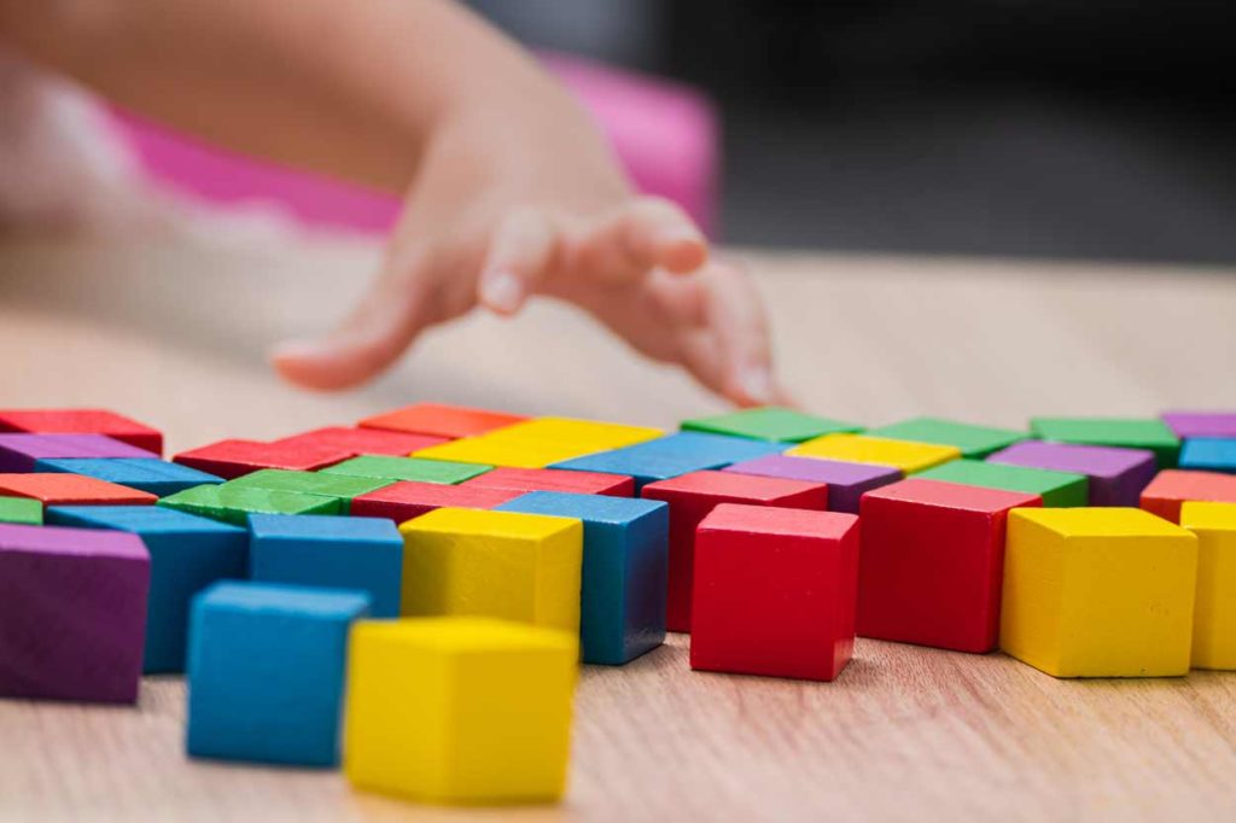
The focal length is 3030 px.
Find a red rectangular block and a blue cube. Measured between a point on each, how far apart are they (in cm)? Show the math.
Red rectangular block: pixel (701, 503), depth ≈ 52.3 cm
Blue cube: pixel (169, 565), depth ≈ 47.6 cm
Gap across the image ≈ 8.5 cm
Depth gap = 52.3 − 47.6 = 4.7 cm
Distance = √(gap across the image² + depth gap²) = √(8.5² + 4.7²) = 9.7 cm
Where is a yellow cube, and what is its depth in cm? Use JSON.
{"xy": [460, 710], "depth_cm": 42.3}
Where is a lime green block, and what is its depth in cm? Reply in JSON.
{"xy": [770, 425], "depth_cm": 60.4}
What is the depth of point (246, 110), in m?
0.809
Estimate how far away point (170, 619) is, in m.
0.479
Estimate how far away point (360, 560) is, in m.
0.470
